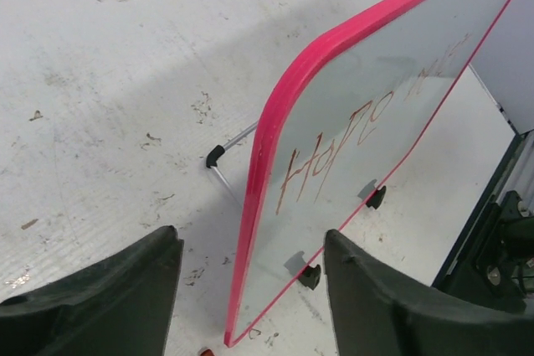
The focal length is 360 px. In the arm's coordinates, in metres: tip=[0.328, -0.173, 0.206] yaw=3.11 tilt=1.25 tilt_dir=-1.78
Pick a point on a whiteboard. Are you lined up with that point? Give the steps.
Whiteboard: pixel (363, 88)
Going straight down, the gripper lands at: (249, 234)
Gap right in the image ≈ 0.033 m
Gap up in the image ≈ 0.058 m
Image right, in the arm's axes = (cos(yaw), sin(yaw)) = (cos(3.11), sin(3.11)) = (-1.000, 0.032)
Image up, in the arm's axes = (-sin(yaw), cos(yaw)) = (-0.032, -1.000)
Move = gap right × image right + gap up × image up = 0.033 × (-1.000, 0.032) + 0.058 × (-0.032, -1.000) = (-0.035, -0.057) m
New position = tip + move = (0.328, -0.173) + (-0.035, -0.057) = (0.293, -0.230) m
Length of the move = √((-0.035)² + (-0.057)²) = 0.067 m
Lined up (within 0.02 m)? 0.067 ≥ 0.02, so no
